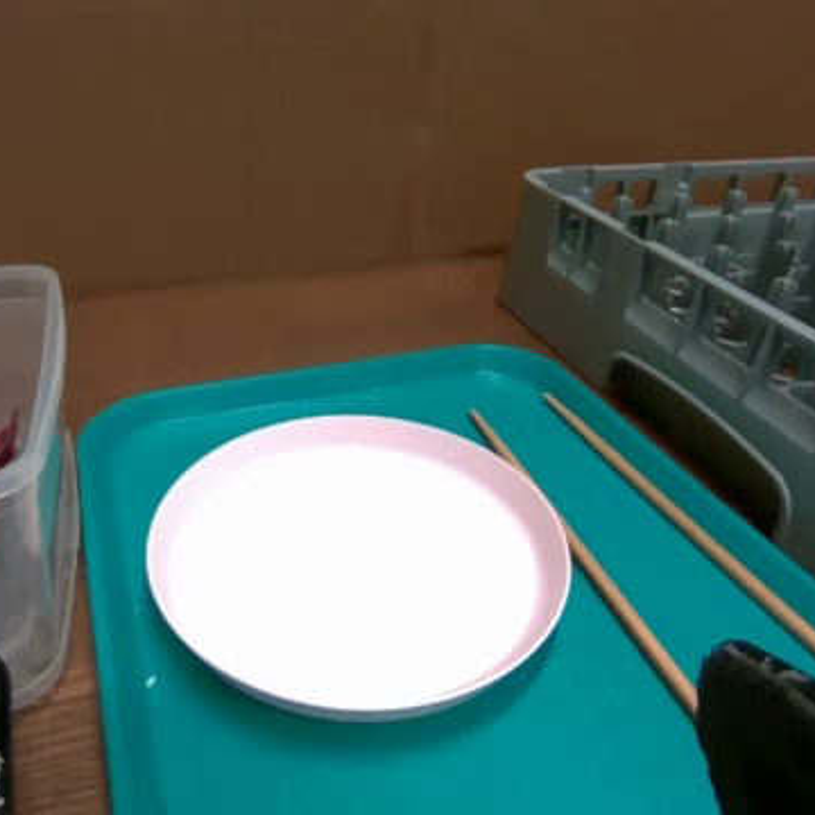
the plate width estimate ... 183 millimeters
